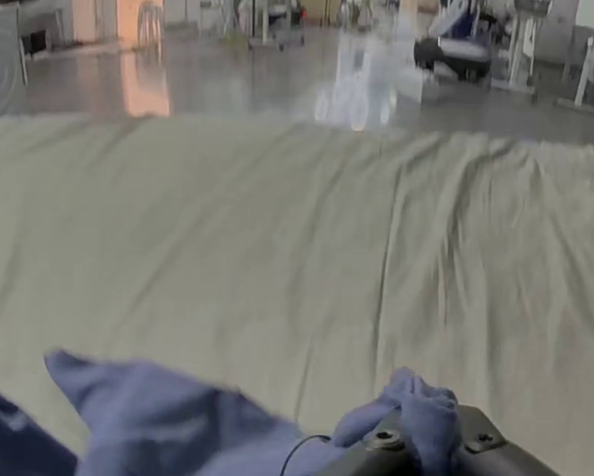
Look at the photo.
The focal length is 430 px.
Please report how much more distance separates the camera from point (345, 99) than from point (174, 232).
100.2in
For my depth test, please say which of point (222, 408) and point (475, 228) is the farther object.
Point (475, 228)
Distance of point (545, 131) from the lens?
95.6in
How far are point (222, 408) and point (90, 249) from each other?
13.5in
